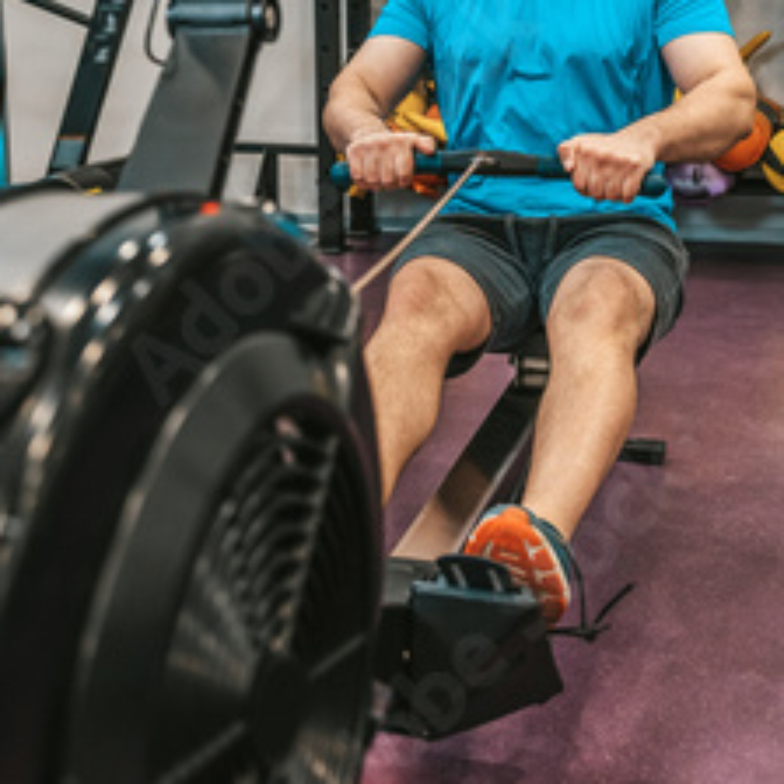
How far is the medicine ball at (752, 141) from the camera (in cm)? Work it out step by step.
Edges: (773, 110), (725, 173)
Actual span ≈ 26.6 cm
Apparent span = √((773 − 725)² + (173 − 110)²) = 79 px
Focal length ≈ 1300 px
Distance = focal length × actual span / apparent span = 1300 × 26.6 / 79 = 437.7 cm
